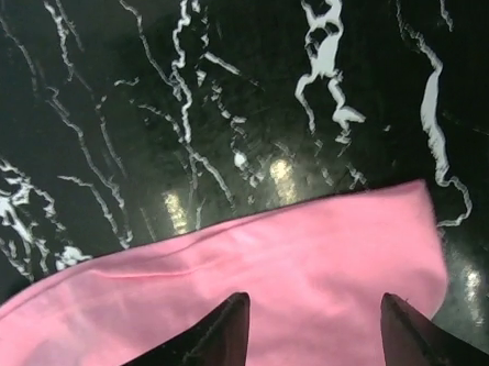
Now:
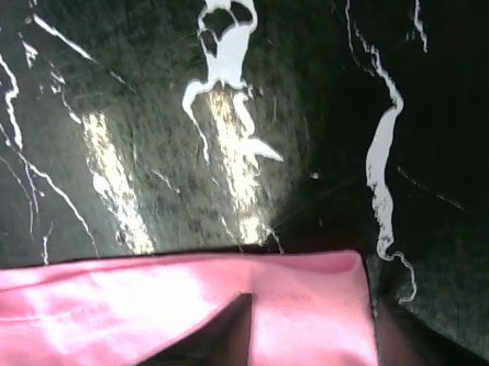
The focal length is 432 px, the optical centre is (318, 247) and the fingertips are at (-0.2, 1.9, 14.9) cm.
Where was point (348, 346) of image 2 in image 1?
[423, 259]
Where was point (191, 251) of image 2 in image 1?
[302, 201]
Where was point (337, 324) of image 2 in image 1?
[413, 241]
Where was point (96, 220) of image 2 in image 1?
[234, 188]
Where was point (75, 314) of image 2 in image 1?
[217, 264]
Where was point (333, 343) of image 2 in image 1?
[411, 258]
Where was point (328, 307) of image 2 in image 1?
[404, 226]
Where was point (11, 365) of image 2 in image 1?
[174, 308]
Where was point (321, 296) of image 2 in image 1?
[399, 217]
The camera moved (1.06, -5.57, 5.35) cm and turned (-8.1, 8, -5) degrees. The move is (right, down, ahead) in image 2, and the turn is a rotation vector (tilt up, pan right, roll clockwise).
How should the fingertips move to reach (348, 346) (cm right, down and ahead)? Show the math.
Same point in image 1: (423, 259)
Lens distortion: small
Without the rotation = (423, 259) rotated by (8.1, -8, 5) degrees = (362, 204)
Parallax in y = 204 - 346 = -142 px
Pixels from centre = 204 - 247 = -43 px
Depth = (focal length * move down - pixels from centre * move ahead) / parallax = (432 * (-5.57) - (-43) * 5.35) / (-142) = (-2406.24 - (-230.05)) / (-142) = -2176.19 / (-142) = 15.3 cm
Right of the camera = (x - centre x) * depth / focal length = (348 - 318) * 15.3 / 432 = 1.1 cm
Down from the camera = (y - centre y) * depth / focal length = (346 - 247) * 15.3 / 432 = 3.5 cm
From the fingertips = (right, down, depth) - fingertips = (1.1, 3.5, 15.3) - (-0.2, 1.9, 14.9) = (1.3, 1.6, 0.4) cm
Between the fingers? maybe
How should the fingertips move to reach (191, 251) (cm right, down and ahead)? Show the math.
Same point in image 1: (302, 201)
Lens distortion: small
Without the rotation = (302, 201) rotated by (8.1, -8, 5) degrees = (247, 133)
Parallax in y = 133 - 251 = -118 px
Pixels from centre = 133 - 247 = -114 px
Depth = (focal length * move down - pixels from centre * move ahead) / parallax = (432 * (-5.57) - (-114) * 5.35) / (-118) = (-2406.24 - (-609.9)) / (-118) = -1796.34 / (-118) = 15.2 cm
Right of the camera = (x - centre x) * depth / focal length = (191 - 318) * 15.2 / 432 = -4.5 cm
Down from the camera = (y - centre y) * depth / focal length = (251 - 247) * 15.2 / 432 = 0.1 cm
From the fingertips = (right, down, depth) - fingertips = (-4.5, 0.1, 15.2) - (-0.2, 1.9, 14.9) = (-4.3, -1.8, 0.3) cm
Between the fingers? no
